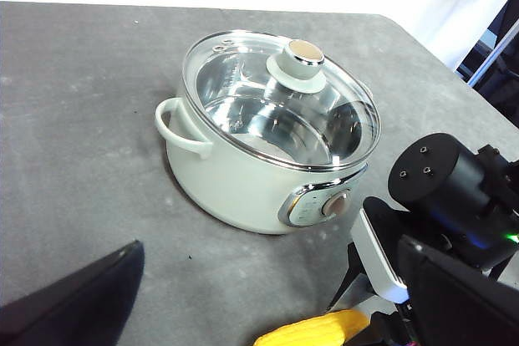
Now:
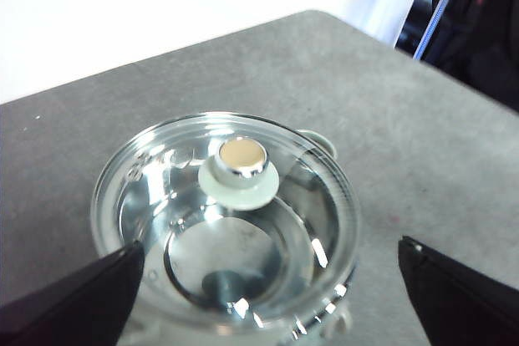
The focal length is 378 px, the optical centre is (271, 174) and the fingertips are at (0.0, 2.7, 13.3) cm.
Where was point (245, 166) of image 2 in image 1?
[305, 57]
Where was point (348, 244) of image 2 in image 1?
[364, 150]
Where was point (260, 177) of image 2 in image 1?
[312, 72]
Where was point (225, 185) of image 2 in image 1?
[285, 72]
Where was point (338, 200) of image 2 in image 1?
[364, 126]
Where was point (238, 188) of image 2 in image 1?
[294, 76]
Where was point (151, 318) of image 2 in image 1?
[210, 133]
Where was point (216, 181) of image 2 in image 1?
[279, 68]
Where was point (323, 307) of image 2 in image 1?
[333, 177]
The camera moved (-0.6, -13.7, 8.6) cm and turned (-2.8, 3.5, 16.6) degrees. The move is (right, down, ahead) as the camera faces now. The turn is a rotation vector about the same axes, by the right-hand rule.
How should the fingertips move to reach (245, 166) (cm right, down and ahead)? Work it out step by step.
Match in image 1: (305, 57)
Lens distortion: small
Without the rotation = (305, 57) rotated by (2.8, -3.5, -16.6) degrees = (244, 35)
Disparity in y = 35 − 166 = -131 px
Pixels from centre = 35 − 174 = -139 px
Depth = (focal length × move down − pixels from centre × move ahead) / disparity = (378 × (-13.7) − (-139) × 8.6) / (-131) = (-5178.6 − (-1195.4)) / (-131) = -3983.2 / (-131) = 30.4 cm
Right of the camera = (x − centre x) × depth / focal length = (245 − 271) × 30.4 / 378 = -2.1 cm
Down from the camera = (y − centre y) × depth / focal length = (166 − 174) × 30.4 / 378 = -0.6 cm
Offset = (right, down, depth) − fingertips = (-2.1, -0.6, 30.4) − (0.0, 2.7, 13.3) = (-2.1, -3.3, 17.1) cm
Is that point where the fingertips would close? no
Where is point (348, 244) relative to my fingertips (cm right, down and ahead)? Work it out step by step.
Match in image 1: (364, 150)
Lens distortion: small
Without the rotation = (364, 150) rotated by (2.8, -3.5, -16.6) degrees = (327, 110)
Disparity in y = 110 − 244 = -134 px
Pixels from centre = 110 − 174 = -64 px
Depth = (focal length × move down − pixels from centre × move ahead) / disparity = (378 × (-13.7) − (-64) × 8.6) / (-134) = (-5178.6 − (-550.4)) / (-134) = -4628.2 / (-134) = 34.5 cm
Right of the camera = (x − centre x) × depth / focal length = (348 − 271) × 34.5 / 378 = 7.0 cm
Down from the camera = (y − centre y) × depth / focal length = (244 − 174) × 34.5 / 378 = 6.4 cm
Offset = (right, down, depth) − fingertips = (7.0, 6.4, 34.5) − (0.0, 2.7, 13.3) = (7.0, 3.7, 21.2) cm
Is that point where the fingertips would close? no
